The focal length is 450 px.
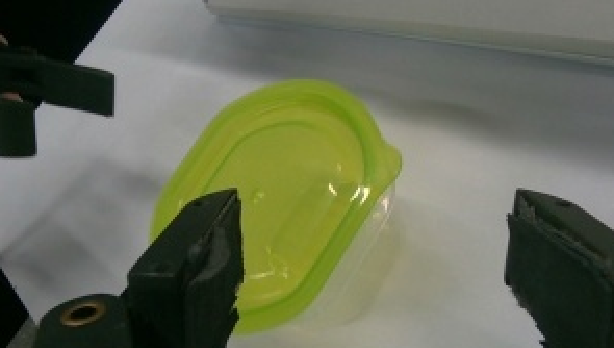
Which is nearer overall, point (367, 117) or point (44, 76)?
point (367, 117)

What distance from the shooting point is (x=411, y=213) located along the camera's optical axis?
20.5 cm

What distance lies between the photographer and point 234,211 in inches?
3.88

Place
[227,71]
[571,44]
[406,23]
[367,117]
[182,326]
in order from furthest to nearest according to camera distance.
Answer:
[227,71] > [406,23] > [571,44] > [367,117] > [182,326]

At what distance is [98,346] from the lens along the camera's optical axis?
62 mm

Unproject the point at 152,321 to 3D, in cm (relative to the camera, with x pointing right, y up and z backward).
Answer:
(-2.4, -2.3, -7.1)

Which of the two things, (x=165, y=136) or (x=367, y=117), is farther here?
(x=165, y=136)

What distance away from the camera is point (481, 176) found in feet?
0.642

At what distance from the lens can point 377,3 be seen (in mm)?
265

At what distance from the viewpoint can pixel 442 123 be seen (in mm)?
220

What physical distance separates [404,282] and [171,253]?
136 millimetres

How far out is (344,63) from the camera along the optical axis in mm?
280

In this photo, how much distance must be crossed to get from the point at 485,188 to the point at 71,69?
0.707ft

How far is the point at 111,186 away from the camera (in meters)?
0.352

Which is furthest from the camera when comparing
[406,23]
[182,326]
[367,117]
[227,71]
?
[227,71]

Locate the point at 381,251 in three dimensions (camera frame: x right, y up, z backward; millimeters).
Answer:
(34, -35, -204)

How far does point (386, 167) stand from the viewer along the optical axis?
0.149m

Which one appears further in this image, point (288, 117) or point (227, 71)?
point (227, 71)

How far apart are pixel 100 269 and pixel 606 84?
0.310 m

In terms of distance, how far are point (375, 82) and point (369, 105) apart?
0.016m

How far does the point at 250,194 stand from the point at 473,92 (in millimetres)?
121

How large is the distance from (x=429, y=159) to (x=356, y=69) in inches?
3.33

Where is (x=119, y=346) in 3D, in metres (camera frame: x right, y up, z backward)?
(-0.025, -0.024, -0.062)
